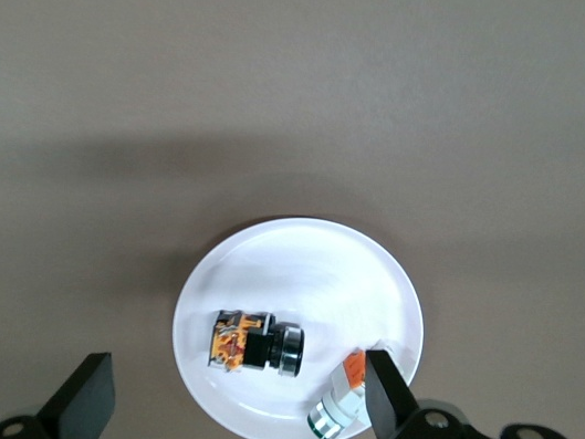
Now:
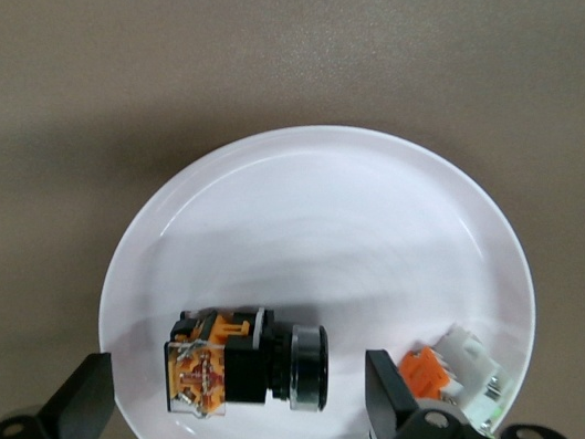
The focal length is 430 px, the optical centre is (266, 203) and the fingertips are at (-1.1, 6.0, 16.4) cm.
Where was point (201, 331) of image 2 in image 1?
[233, 321]
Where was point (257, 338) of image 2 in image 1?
[265, 329]
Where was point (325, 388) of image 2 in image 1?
[299, 365]
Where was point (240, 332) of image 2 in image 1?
[256, 325]
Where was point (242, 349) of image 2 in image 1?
[257, 334]
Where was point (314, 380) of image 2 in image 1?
[294, 359]
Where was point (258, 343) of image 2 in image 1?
[266, 332]
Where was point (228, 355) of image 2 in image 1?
[249, 336]
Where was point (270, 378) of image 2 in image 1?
[269, 354]
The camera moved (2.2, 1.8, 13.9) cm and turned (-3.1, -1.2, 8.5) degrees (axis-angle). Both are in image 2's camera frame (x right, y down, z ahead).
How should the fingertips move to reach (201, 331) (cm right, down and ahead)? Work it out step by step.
Match in image 1: (233, 321)
Lens distortion: small
Corrected for the turn = (233, 321) rotated by (3.1, 1.2, -8.5) degrees = (258, 299)
Shift in x = 258 - 201 = 57 px
Pixels from centre = 258 - 266 = -8 px
Depth = (focal length * move right - pixels from centre * move ahead) / shift = (430 * 2.2 - (-8) * 13.9) / 57 = (946 - (-111.2)) / 57 = 1057.2 / 57 = 18.5 cm
Right of the camera = (x - centre x) * depth / focal length = (201 - 266) * 18.5 / 430 = -2.8 cm
Down from the camera = (y - centre y) * depth / focal length = (331 - 203) * 18.5 / 430 = 5.5 cm
From the fingertips = (right, down, depth) - fingertips = (-2.8, 5.5, 18.5) - (-1.1, 6.0, 16.4) = (-1.7, -0.5, 2.1) cm
Would the fingertips close on that exact spot? no
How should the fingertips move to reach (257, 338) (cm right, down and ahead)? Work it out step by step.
Match in image 1: (265, 329)
Lens distortion: small
Corrected for the turn = (265, 329) rotated by (3.1, 1.2, -8.5) degrees = (291, 302)
Shift in y = 302 - 338 = -36 px
Pixels from centre = 302 - 203 = 99 px
Depth = (focal length * move down - pixels from centre * move ahead) / shift = (430 * 1.8 - 99 * 13.9) / (-36) = (774 - 1376.1) / (-36) = -602.1 / (-36) = 16.7 cm
Right of the camera = (x - centre x) * depth / focal length = (257 - 266) * 16.7 / 430 = -0.3 cm
Down from the camera = (y - centre y) * depth / focal length = (338 - 203) * 16.7 / 430 = 5.2 cm
From the fingertips = (right, down, depth) - fingertips = (-0.3, 5.2, 16.7) - (-1.1, 6.0, 16.4) = (0.8, -0.8, 0.3) cm
Would the fingertips close on that exact spot? yes
